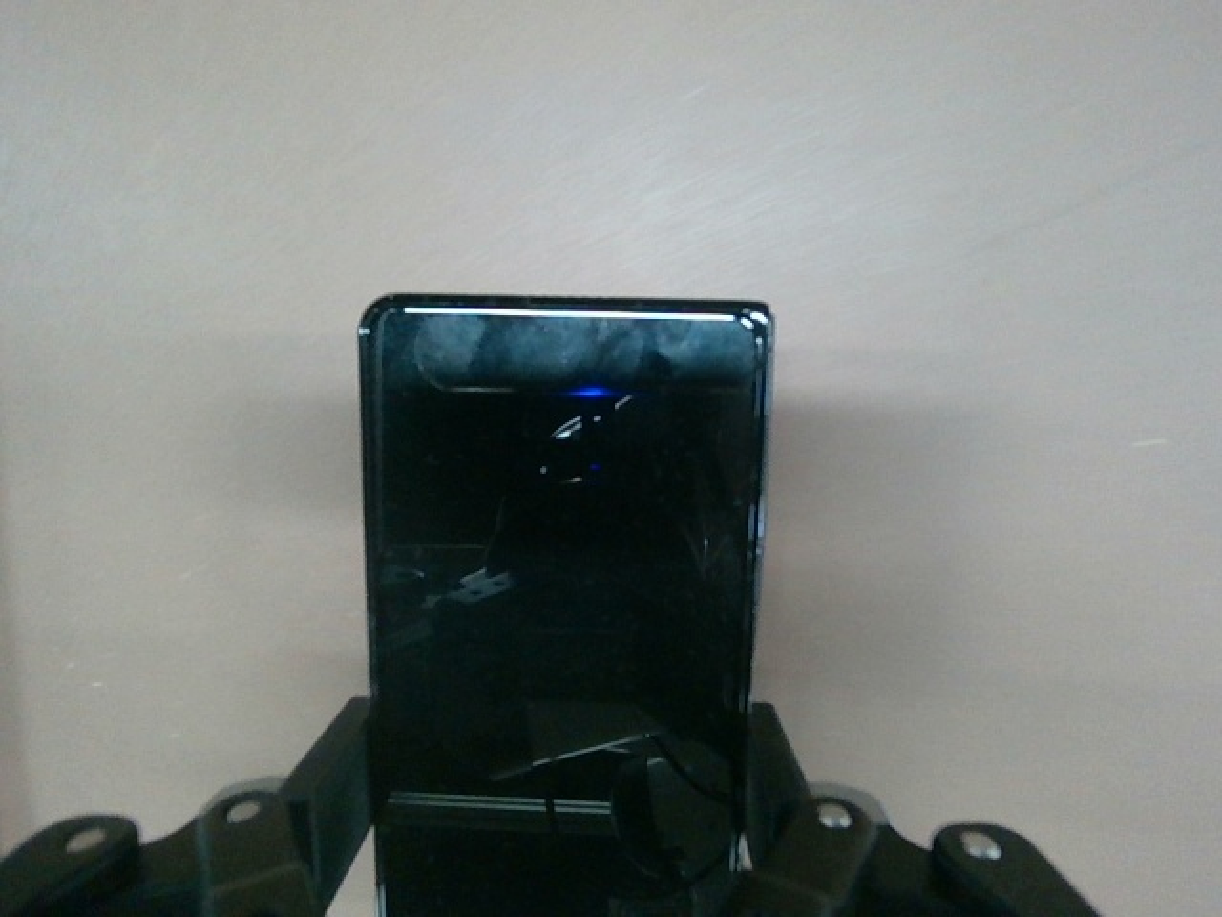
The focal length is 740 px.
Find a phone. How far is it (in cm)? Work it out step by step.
Location: (566, 447)
Endpoints: (369, 605), (755, 605)
Size in the image = 755 - 369 = 386 px
True size ~ 6.7 cm
Depth = focal length * true size / size in the image = 740 * 6.7 / 386 = 12.8 cm
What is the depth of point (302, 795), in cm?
11.8
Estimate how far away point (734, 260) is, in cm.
17.6
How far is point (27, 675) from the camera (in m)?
0.21
